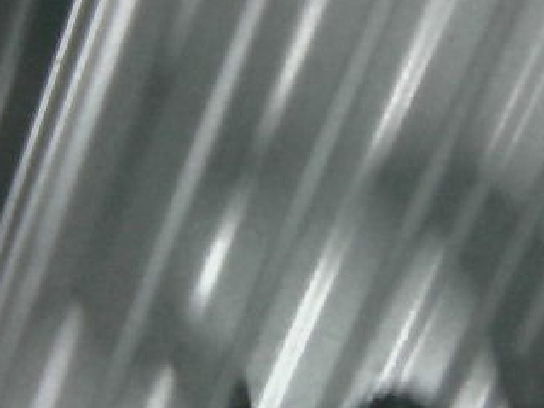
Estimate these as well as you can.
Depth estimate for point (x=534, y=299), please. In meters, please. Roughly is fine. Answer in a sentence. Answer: The estimated depth of point (x=534, y=299) from the camera is 0.15 meters.
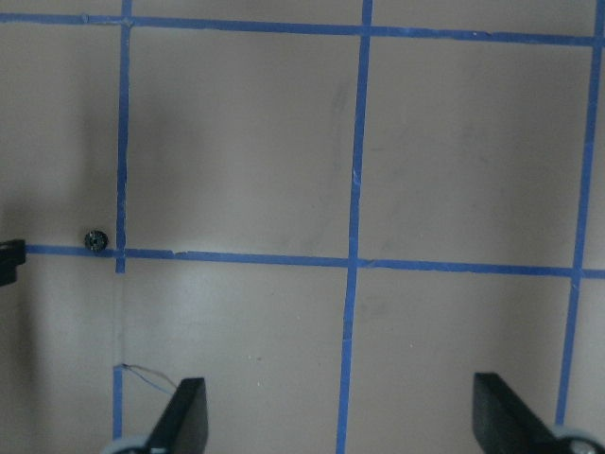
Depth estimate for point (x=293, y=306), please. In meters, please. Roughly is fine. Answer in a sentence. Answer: The estimated depth of point (x=293, y=306) from the camera is 0.47 meters.
